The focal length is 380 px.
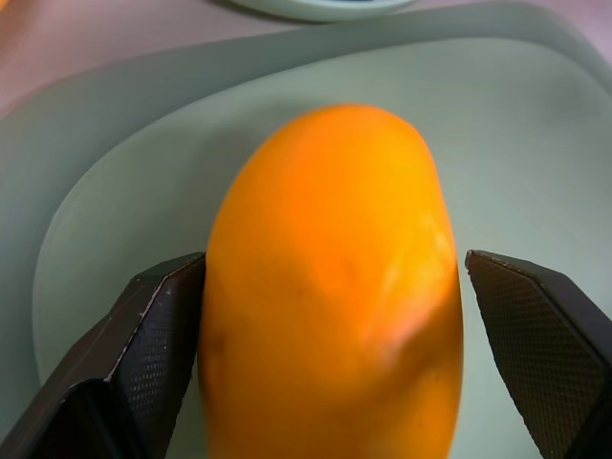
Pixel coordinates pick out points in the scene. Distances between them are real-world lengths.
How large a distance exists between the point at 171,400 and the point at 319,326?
0.107ft

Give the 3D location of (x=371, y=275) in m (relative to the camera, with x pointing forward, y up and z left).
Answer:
(0.071, -0.008, -0.012)

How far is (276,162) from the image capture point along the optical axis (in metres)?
0.079

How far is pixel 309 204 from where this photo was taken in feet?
0.241

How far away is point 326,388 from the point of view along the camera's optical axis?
6.6 centimetres

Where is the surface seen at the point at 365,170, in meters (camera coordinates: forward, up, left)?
(0.078, 0.013, -0.012)

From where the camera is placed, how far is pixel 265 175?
0.256 ft

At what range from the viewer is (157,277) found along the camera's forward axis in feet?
0.241

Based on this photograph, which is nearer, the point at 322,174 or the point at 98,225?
the point at 322,174

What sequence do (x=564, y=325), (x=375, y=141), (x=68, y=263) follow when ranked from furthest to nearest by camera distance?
(x=68, y=263) > (x=375, y=141) > (x=564, y=325)

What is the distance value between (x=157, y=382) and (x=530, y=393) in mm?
71

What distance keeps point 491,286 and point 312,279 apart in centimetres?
4.6

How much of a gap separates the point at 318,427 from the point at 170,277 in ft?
0.130

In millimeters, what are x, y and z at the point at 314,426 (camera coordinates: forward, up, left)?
(66, -34, -1)

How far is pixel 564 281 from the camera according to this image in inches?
2.79

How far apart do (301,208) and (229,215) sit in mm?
17

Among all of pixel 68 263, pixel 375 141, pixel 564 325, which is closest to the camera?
pixel 564 325

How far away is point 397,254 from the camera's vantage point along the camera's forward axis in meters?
0.073

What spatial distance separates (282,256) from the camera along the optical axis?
7.1 centimetres

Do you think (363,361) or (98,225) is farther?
(98,225)

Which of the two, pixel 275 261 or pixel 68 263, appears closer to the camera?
pixel 275 261

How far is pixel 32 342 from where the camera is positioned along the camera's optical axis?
0.321 ft
